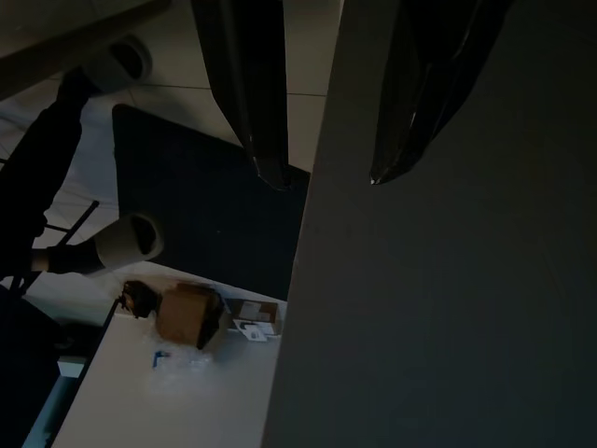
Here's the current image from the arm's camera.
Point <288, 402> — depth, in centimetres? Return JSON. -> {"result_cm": 23.8}
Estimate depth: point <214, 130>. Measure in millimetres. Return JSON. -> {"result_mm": 1053}
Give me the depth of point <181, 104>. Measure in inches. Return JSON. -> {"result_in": 39.2}
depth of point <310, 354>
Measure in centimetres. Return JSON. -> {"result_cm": 25.2}
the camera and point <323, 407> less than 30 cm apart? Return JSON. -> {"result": true}
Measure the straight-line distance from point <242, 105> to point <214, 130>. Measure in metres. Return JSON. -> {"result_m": 1.035}
